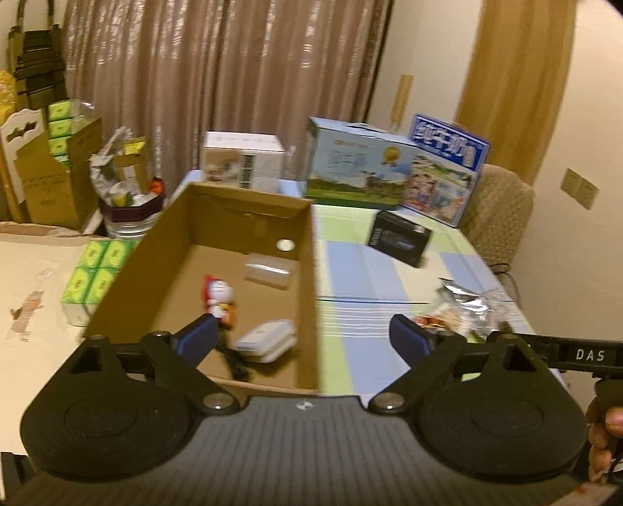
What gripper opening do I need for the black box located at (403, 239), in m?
0.083 m
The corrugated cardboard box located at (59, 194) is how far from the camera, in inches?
30.5 in
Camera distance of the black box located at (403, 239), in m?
0.572 m
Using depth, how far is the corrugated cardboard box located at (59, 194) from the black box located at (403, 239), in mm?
1146 mm
